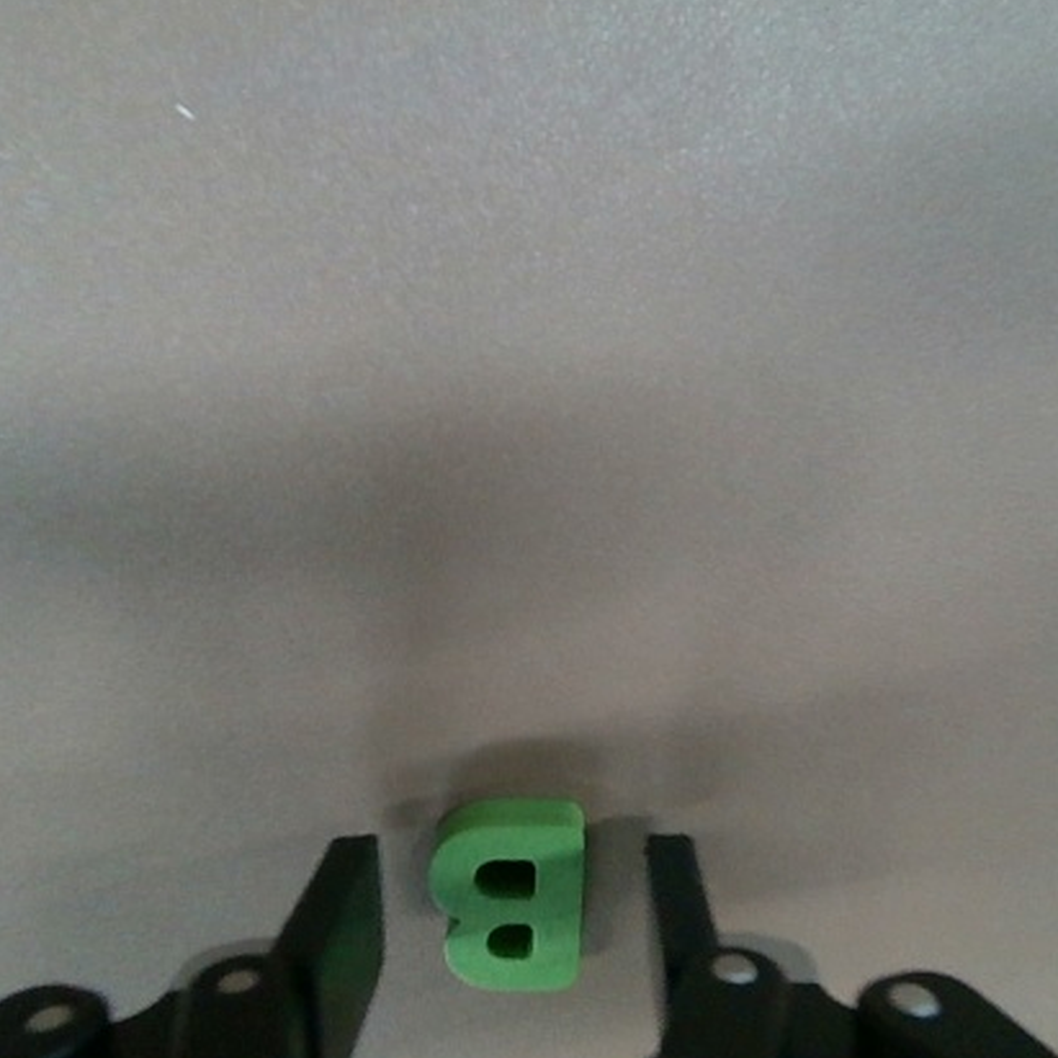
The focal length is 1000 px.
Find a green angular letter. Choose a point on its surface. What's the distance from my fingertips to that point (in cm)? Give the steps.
Where the fingertips would meet: pixel (512, 886), depth ≈ 16.4 cm
Green angular letter: pixel (505, 868), depth ≈ 15.9 cm
Ahead = object depth − fingertip depth = 15.9 − 16.4 = -0.5 cm
Right of the fingertips ≈ -0.1 cm
Down from the fingertips ≈ -0.4 cm
Distance = √(ahead² + right² + down²) = √((-0.5)² + (-0.1)² + (-0.4)²) = 0.6 cm
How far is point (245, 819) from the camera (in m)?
0.161
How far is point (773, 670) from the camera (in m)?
0.157
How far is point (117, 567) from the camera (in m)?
0.149
